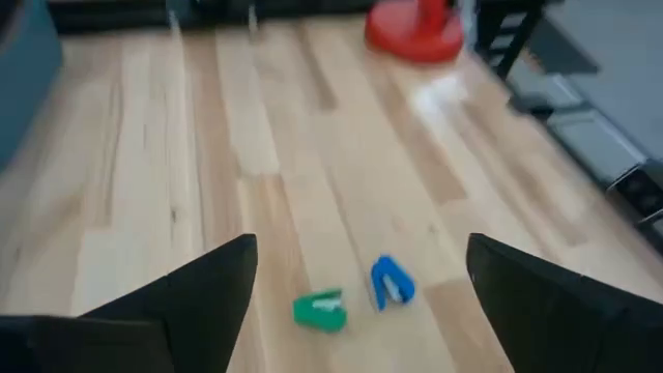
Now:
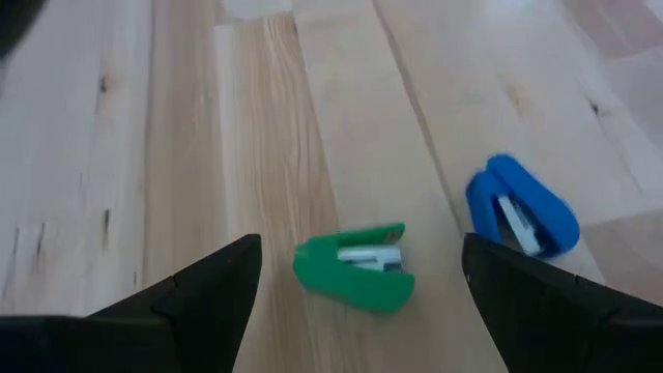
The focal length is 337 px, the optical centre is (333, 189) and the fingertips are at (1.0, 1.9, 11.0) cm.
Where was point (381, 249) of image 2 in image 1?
[331, 300]
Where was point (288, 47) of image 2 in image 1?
[279, 196]
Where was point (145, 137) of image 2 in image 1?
[203, 249]
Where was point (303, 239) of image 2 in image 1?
[294, 298]
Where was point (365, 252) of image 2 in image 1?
[324, 302]
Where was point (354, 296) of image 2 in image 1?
[320, 324]
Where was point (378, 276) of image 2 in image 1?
[331, 313]
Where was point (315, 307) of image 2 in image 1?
[301, 333]
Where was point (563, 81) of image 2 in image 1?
[418, 215]
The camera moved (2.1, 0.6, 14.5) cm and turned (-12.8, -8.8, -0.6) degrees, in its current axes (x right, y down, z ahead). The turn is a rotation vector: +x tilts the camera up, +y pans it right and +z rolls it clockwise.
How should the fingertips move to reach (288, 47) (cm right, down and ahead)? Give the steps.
Match in image 1: (279, 196)
Lens distortion: small
Corrected for the turn = (279, 196) rotated by (12.8, 8.8, 0.6) degrees = (331, 120)
Parallax in y = 120 - 47 = 73 px
Pixels from centre = 120 - 189 = -69 px
Depth = (focal length * move down - pixels from centre * move ahead) / parallax = (337 * 0.6 - (-69) * 14.5) / 73 = (202.2 - (-1000.5)) / 73 = 1202.7 / 73 = 16.5 cm
Right of the camera = (x - centre x) * depth / focal length = (288 - 333) * 16.5 / 337 = -2.2 cm
Down from the camera = (y - centre y) * depth / focal length = (47 - 189) * 16.5 / 337 = -7.0 cm
Offset = (right, down, depth) - fingertips = (-2.2, -7.0, 16.5) - (1.0, 1.9, 11.0) = (-3.2, -8.9, 5.5) cm
Would closing now pinch that exact spot? no
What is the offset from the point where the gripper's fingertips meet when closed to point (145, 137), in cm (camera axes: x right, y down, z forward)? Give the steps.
Match in image 1: (203, 249)
Lens distortion: small
Corrected for the turn = (203, 249) rotated by (12.8, 8.8, 0.6) degrees = (261, 171)
Parallax in x = 261 - 145 = 116 px
Pixels from centre = 261 - 333 = -72 px
Depth = (focal length * move right - pixels from centre * move ahead) / parallax = (337 * 2.1 - (-72) * 14.5) / 116 = (707.7 - (-1044)) / 116 = 1751.7 / 116 = 15.1 cm
Right of the camera = (x - centre x) * depth / focal length = (145 - 333) * 15.1 / 337 = -8.4 cm
Down from the camera = (y - centre y) * depth / focal length = (137 - 189) * 15.1 / 337 = -2.3 cm
Offset = (right, down, depth) - fingertips = (-8.4, -2.3, 15.1) - (1.0, 1.9, 11.0) = (-9.4, -4.2, 4.1) cm
Would closing now pinch that exact spot? no
